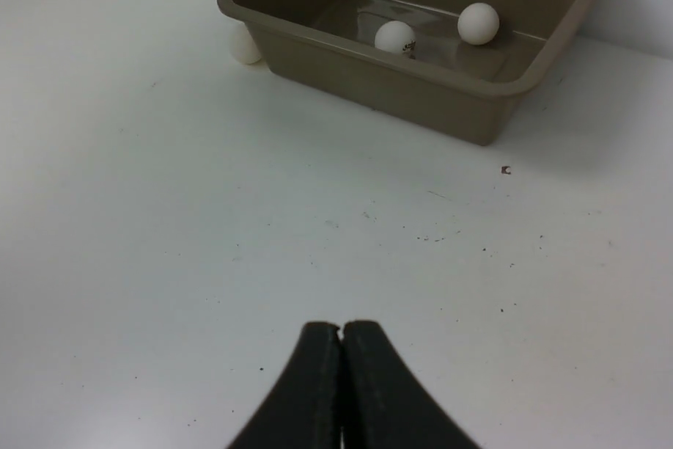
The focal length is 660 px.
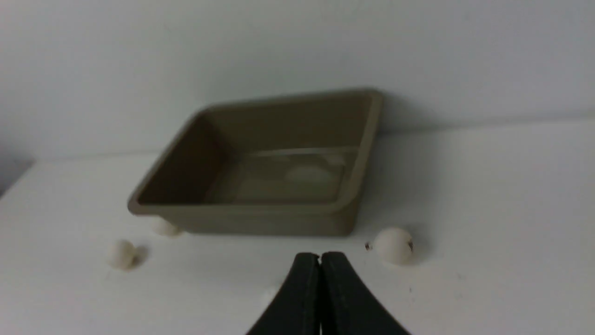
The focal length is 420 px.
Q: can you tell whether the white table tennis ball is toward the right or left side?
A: right
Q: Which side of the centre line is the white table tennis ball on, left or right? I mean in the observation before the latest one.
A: right
